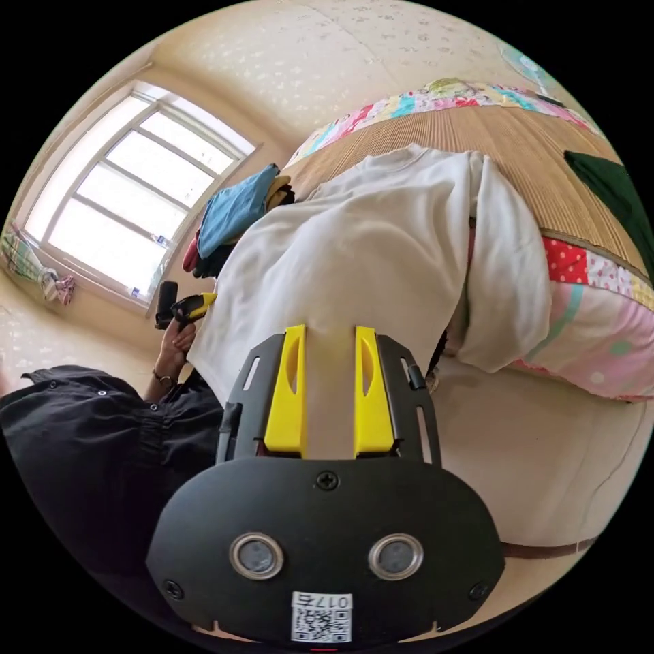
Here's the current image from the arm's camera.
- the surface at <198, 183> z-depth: 1189 millimetres
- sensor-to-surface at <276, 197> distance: 506 millimetres
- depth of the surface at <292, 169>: 890 millimetres
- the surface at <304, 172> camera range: 703 millimetres
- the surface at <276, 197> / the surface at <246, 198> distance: 128 millimetres
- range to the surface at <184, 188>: 1112 millimetres
